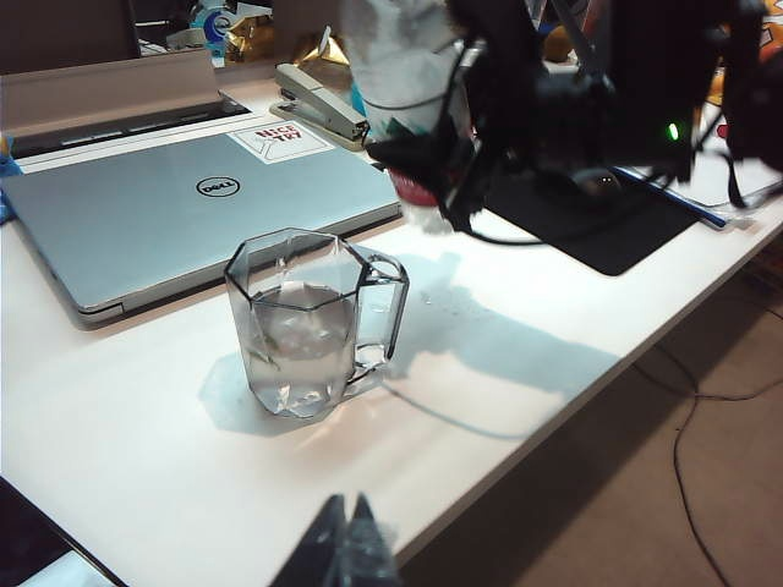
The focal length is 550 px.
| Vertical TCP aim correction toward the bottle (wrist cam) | up |
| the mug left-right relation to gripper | left |
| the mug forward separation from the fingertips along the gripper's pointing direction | 191mm |
